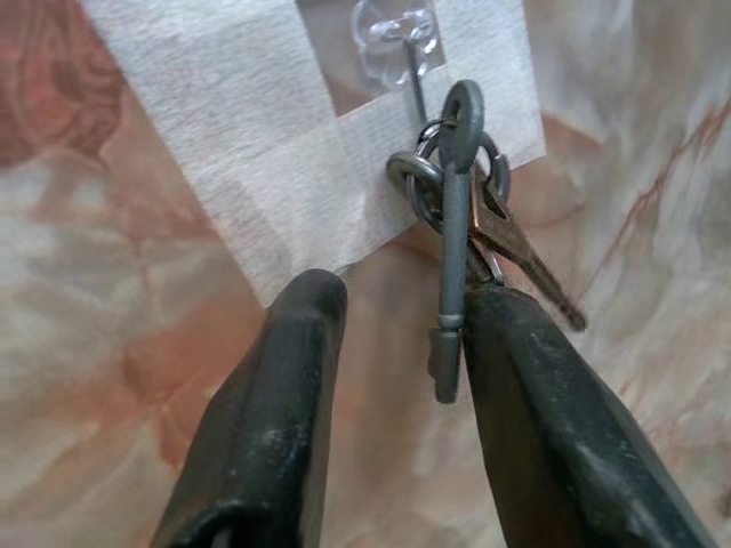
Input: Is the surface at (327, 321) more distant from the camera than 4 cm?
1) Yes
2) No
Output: 1)
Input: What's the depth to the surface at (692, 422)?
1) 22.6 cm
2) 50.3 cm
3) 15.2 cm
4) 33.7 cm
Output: 4)
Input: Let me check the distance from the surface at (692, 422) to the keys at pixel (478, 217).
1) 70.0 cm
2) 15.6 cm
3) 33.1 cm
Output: 3)
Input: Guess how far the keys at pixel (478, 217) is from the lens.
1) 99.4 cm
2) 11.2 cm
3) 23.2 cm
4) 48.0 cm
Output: 2)
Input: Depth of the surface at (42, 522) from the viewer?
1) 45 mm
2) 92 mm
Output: 2)
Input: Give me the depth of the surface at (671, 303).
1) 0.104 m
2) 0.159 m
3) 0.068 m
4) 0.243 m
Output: 4)
